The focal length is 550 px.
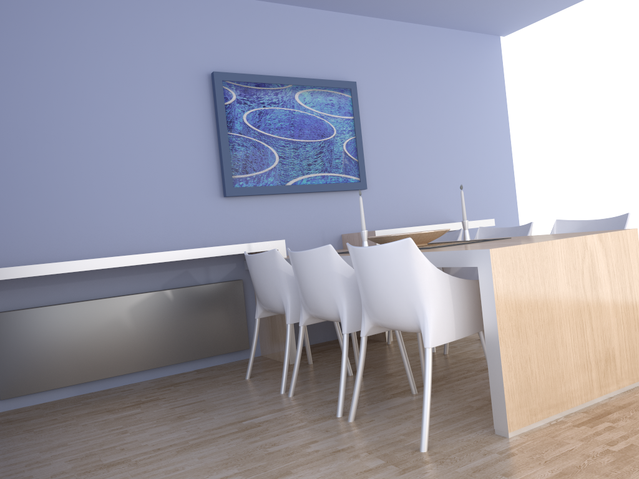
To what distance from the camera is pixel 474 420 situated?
2310 millimetres

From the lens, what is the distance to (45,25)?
11.4ft

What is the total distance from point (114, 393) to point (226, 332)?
0.84m

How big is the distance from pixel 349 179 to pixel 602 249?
237 cm

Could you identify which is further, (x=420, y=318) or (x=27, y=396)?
(x=27, y=396)

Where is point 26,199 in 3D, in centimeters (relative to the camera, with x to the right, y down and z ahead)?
(-179, -24, 338)

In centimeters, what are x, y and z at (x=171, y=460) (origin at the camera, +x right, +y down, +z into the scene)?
(-59, 88, 221)

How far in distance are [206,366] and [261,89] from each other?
2.07 m

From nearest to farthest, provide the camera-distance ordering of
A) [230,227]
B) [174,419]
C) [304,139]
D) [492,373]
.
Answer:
1. [492,373]
2. [174,419]
3. [230,227]
4. [304,139]

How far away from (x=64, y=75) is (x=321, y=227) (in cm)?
210

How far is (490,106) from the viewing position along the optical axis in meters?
5.54

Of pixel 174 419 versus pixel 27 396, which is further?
pixel 27 396

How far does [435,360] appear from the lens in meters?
3.41

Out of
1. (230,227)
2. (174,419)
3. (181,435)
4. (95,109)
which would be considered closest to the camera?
(181,435)

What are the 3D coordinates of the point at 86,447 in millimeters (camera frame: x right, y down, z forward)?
(-1042, 931, 2475)

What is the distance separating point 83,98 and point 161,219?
0.92 m

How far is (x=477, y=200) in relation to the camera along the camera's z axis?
5372 mm

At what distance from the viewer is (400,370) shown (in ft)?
10.7

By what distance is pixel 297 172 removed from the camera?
14.0 ft

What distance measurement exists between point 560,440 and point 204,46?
11.1 feet

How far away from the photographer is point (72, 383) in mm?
3383

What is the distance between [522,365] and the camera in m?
2.14
